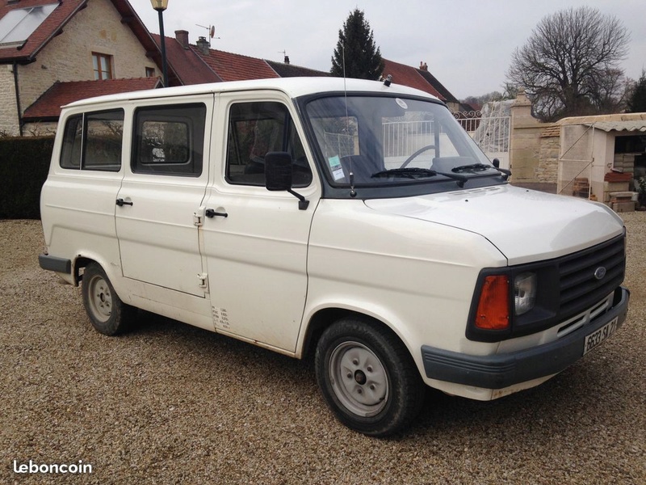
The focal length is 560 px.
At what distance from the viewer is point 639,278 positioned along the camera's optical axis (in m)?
6.91

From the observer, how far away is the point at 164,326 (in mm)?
5773

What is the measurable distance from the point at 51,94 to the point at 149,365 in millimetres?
17831

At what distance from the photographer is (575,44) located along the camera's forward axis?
38.6 m

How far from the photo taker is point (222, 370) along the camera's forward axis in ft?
15.2

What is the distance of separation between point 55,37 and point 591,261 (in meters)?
20.9

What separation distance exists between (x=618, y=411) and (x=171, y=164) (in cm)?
372

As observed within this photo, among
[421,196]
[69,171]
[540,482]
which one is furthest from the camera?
[69,171]

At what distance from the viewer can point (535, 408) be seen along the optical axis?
373cm

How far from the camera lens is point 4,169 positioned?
49.0ft

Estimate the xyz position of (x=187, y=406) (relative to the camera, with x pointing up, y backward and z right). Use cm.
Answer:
(-119, -403, -98)

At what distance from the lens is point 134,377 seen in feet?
15.0

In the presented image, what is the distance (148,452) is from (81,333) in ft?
8.82

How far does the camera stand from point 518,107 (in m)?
17.8

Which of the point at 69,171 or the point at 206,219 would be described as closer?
the point at 206,219

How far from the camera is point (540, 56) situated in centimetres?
3897

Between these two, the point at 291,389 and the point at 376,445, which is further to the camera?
the point at 291,389

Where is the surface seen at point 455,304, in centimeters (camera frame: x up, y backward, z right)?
(-32, -289, 68)

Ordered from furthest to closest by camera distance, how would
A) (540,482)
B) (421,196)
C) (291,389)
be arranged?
(291,389)
(421,196)
(540,482)

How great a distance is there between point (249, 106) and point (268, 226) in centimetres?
90

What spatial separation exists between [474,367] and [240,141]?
226cm

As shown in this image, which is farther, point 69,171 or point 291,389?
point 69,171

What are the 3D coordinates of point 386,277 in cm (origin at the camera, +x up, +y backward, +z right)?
(-20, -314, 36)
